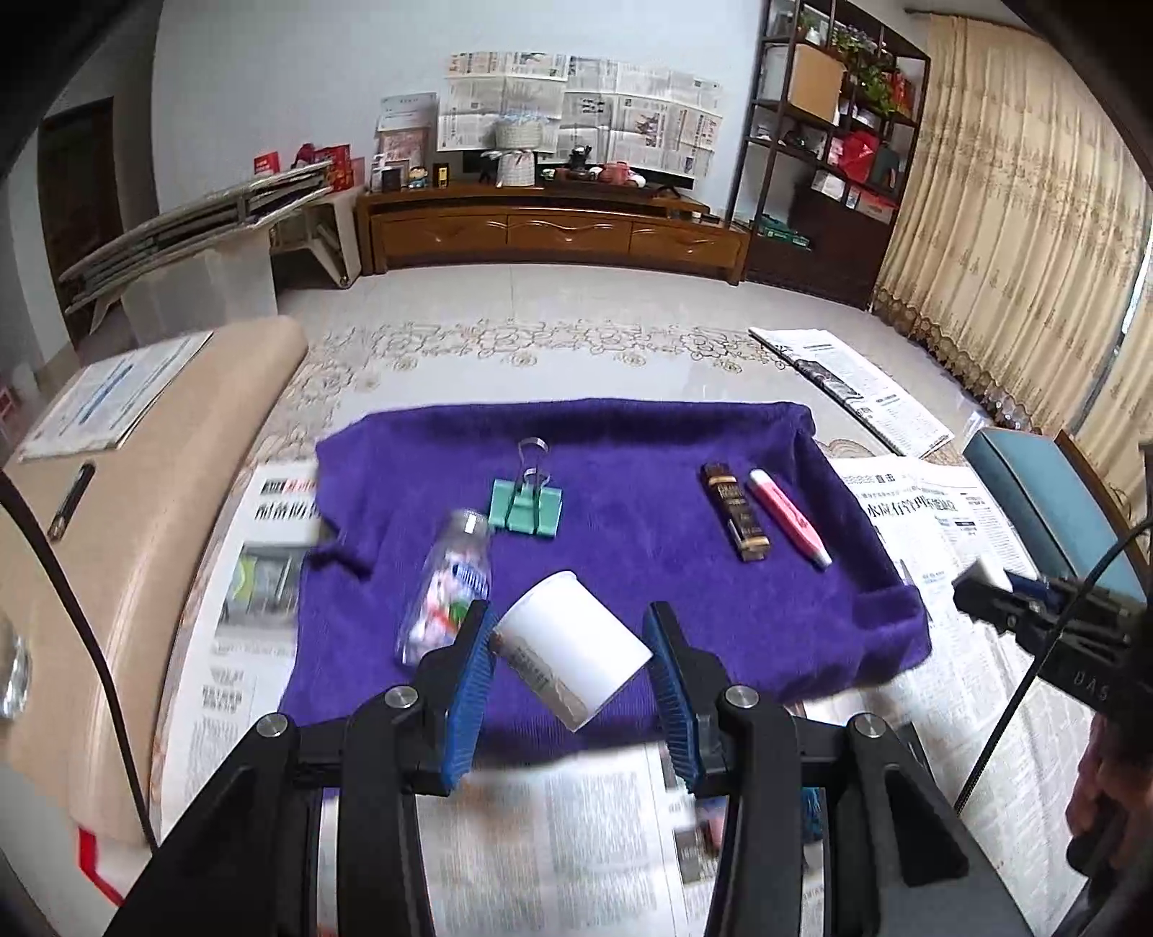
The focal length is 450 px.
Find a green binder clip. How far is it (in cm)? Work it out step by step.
Location: (522, 505)
Opposite edges: (496, 480), (560, 490)
Size in pixels = √((560 - 496)² + (490 - 480)²) = 65 px
Real size ≈ 3.9 cm
Depth = focal length × real size / size in pixels = 450 × 3.9 / 65 = 27.0 cm
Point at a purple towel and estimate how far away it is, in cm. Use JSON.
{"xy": [642, 535], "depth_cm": 27.1}
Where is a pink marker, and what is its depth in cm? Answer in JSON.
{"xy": [762, 486], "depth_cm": 29.6}
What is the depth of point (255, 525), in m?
0.25
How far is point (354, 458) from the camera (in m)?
0.25
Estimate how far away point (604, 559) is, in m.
0.26
